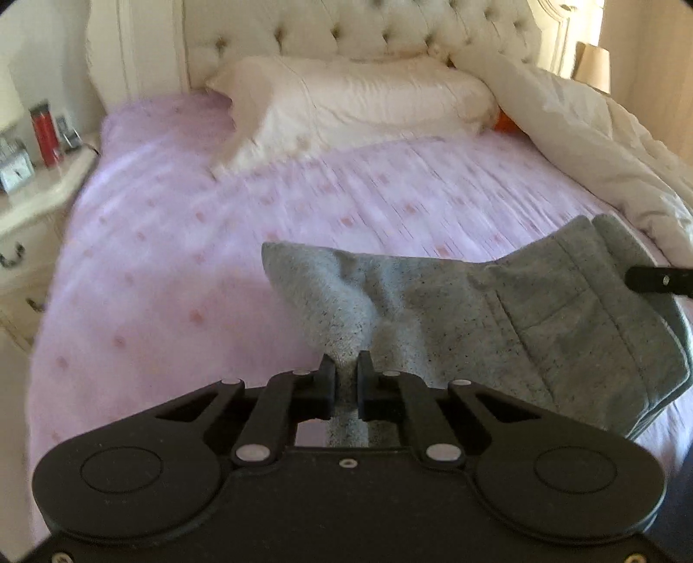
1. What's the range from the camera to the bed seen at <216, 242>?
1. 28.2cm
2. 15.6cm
1
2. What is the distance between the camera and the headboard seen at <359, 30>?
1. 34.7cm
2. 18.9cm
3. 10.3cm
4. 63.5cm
4
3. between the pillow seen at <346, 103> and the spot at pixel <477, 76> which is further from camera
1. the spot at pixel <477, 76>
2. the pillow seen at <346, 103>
1
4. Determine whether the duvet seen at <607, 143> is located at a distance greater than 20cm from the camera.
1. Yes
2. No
1
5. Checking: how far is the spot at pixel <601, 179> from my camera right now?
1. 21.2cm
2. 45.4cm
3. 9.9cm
2
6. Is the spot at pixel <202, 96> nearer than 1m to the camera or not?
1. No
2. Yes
2
